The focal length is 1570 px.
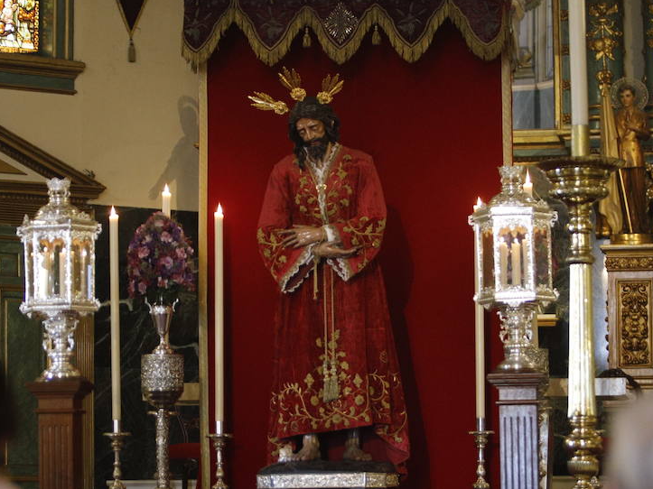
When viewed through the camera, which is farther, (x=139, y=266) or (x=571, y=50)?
(x=139, y=266)

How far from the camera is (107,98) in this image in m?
11.5

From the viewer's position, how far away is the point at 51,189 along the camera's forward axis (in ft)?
22.5

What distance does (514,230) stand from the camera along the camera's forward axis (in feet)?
20.9

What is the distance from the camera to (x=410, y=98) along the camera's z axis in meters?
8.28

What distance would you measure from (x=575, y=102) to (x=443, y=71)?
11.1 feet

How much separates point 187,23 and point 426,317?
198 cm

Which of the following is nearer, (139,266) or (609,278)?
(139,266)

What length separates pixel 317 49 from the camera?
8.44 m

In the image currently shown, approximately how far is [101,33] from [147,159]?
39.5 inches

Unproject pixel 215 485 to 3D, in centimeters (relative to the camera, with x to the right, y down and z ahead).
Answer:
(-54, 118, 763)

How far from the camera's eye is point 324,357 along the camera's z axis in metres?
7.65

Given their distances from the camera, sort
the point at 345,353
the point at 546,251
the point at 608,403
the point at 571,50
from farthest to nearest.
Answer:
the point at 608,403 > the point at 345,353 > the point at 546,251 > the point at 571,50

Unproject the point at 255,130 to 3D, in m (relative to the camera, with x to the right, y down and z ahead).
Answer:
(-0.38, -0.61, 8.39)

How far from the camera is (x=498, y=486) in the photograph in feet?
25.3

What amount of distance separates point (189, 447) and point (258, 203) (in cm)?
255

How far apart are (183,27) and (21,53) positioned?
3.37 meters

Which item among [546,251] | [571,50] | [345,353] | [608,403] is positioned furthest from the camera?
[608,403]

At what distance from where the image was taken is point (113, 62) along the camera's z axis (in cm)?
1158

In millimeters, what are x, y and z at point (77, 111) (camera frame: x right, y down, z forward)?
(-1807, -965, 11424)

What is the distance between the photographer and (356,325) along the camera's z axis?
25.1 ft

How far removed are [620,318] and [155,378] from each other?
474cm
